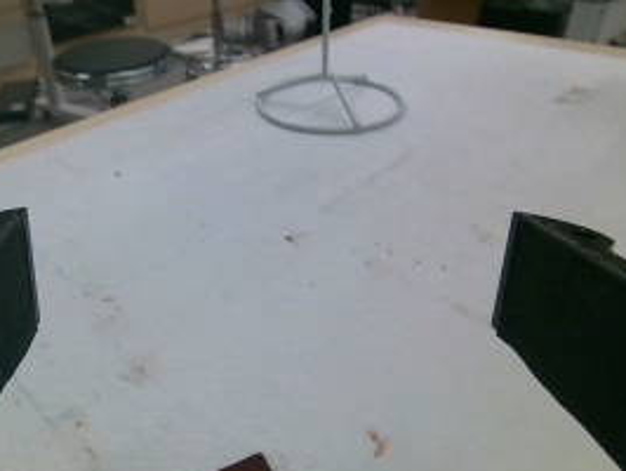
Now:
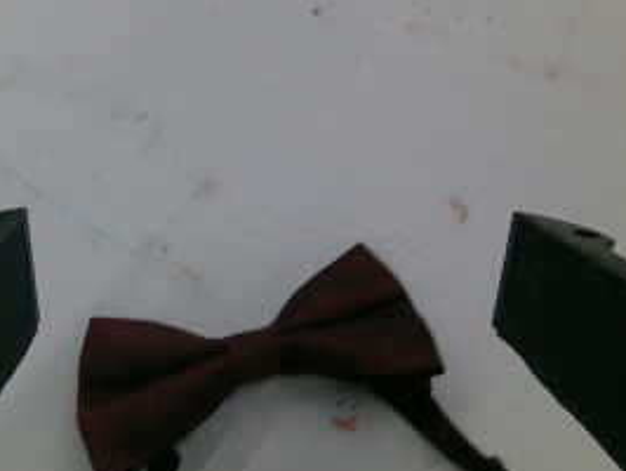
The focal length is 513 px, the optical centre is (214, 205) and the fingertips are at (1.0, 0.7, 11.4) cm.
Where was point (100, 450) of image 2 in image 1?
out of view
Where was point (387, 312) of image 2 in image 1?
out of view
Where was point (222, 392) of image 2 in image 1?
out of view
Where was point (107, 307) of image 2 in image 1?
[0, 469]
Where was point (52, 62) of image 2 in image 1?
[55, 242]
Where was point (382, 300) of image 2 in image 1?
out of view
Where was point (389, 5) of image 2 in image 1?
[355, 243]
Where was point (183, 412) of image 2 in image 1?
out of view
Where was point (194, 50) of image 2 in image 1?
[173, 253]
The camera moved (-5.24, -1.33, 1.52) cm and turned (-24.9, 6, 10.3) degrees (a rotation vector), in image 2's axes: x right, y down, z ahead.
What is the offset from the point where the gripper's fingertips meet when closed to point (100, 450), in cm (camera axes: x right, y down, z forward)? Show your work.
Match in image 1: out of view, so can't triangulate
Estimated depth ≈ 15.9 cm
Right of the camera = (x - centre x) * depth / focal length = (100 - 214) * 15.9 / 513 = -3.5 cm
Down from the camera = (y - centre y) * depth / focal length = (450 - 205) * 15.9 / 513 = 7.6 cm
From the fingertips = (right, down, depth) - fingertips = (-3.5, 7.6, 15.9) - (1.0, 0.7, 11.4) = (-4.5, 6.9, 4.5) cm
Between the fingers? no
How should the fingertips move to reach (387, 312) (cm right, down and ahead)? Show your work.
Match in image 1: out of view, so can't triangulate
Estimated depth ≈ 18.2 cm
Right of the camera = (x - centre x) * depth / focal length = (387 - 214) * 18.2 / 513 = 6.1 cm
Down from the camera = (y - centre y) * depth / focal length = (312 - 205) * 18.2 / 513 = 3.8 cm
From the fingertips = (right, down, depth) - fingertips = (6.1, 3.8, 18.2) - (1.0, 0.7, 11.4) = (5.1, 3.1, 6.8) cm
Between the fingers? no
